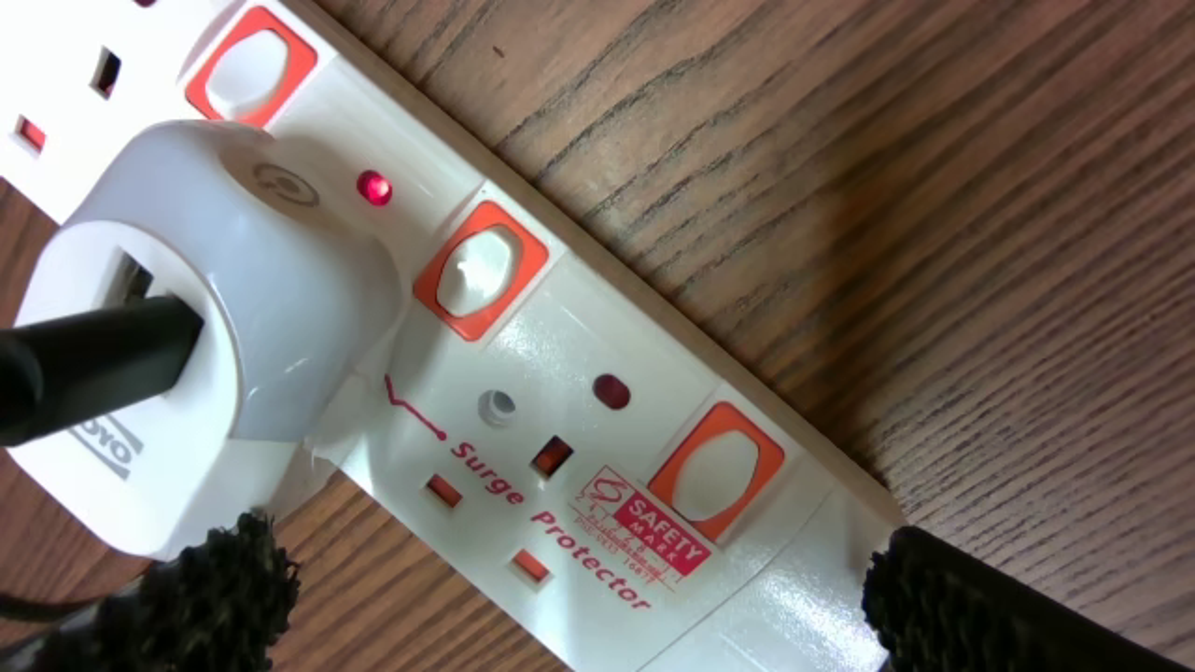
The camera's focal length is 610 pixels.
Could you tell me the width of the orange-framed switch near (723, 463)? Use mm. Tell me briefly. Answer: It measures about 20 mm.
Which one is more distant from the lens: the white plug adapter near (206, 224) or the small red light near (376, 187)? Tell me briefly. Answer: The small red light is deeper.
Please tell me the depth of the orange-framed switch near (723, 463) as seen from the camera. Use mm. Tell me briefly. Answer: About 105 mm from the camera.
